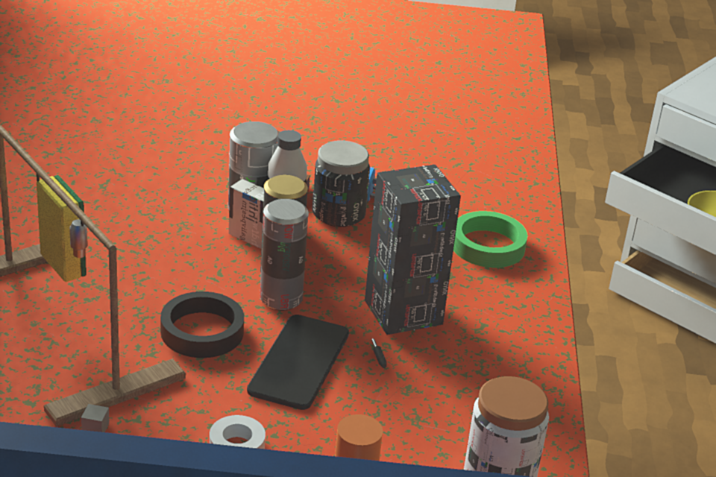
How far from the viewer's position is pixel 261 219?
179.2 centimetres

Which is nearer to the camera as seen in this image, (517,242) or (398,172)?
(398,172)

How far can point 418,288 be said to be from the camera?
1662 mm

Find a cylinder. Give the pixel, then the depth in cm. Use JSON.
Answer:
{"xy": [359, 437], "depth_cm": 143.7}

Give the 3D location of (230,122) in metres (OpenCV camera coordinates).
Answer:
(-0.191, -0.173, 2.086)

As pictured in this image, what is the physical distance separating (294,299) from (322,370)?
5.04 inches

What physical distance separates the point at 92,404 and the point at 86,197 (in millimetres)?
439

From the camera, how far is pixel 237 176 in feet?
6.01

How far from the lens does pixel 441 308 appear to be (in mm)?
1695

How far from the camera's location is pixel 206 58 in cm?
225.3

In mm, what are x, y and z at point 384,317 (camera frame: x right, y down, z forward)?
(32, 95, 1683)

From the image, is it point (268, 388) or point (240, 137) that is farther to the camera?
point (240, 137)

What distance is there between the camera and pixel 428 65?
7.526 feet

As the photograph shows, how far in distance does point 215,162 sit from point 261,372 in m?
0.48

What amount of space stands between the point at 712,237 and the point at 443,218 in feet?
4.91

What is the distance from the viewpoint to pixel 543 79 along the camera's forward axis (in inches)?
89.88

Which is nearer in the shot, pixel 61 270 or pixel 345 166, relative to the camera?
pixel 61 270

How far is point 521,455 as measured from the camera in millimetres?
1415
